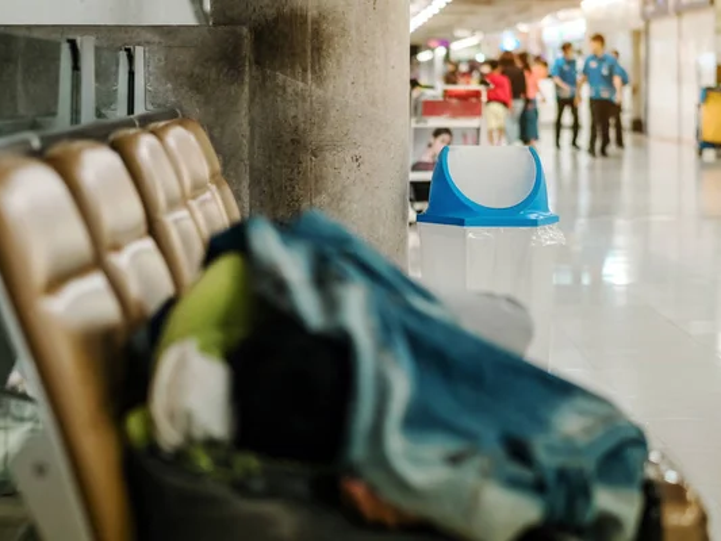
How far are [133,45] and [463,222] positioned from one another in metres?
1.37

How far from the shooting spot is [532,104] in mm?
18323

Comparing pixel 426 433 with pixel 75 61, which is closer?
pixel 426 433

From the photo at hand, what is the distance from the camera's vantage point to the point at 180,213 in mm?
2423

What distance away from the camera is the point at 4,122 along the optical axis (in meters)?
2.46

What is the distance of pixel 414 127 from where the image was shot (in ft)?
31.7

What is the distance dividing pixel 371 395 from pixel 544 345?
10.8 ft

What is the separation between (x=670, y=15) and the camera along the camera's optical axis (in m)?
22.4

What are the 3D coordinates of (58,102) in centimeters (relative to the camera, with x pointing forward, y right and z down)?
(310, -81, -45)

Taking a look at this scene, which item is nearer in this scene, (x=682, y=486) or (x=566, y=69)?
(x=682, y=486)

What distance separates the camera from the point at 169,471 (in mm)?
1499

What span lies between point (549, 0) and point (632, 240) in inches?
1079

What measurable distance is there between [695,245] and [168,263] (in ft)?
22.5

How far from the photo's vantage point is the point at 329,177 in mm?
4492

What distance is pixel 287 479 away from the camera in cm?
146

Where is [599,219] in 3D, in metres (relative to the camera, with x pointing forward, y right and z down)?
(9.86, 2.05, -0.43)

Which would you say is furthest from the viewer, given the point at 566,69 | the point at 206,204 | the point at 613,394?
the point at 566,69

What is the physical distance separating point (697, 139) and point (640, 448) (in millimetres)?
17874

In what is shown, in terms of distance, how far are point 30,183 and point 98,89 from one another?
7.67 feet

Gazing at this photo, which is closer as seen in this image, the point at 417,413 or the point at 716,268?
the point at 417,413

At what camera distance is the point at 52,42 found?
3.07 meters

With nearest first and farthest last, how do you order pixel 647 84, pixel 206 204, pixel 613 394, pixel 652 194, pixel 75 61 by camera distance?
pixel 206 204, pixel 75 61, pixel 613 394, pixel 652 194, pixel 647 84

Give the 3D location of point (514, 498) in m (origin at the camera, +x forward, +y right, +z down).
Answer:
(1.44, 0.19, 0.28)
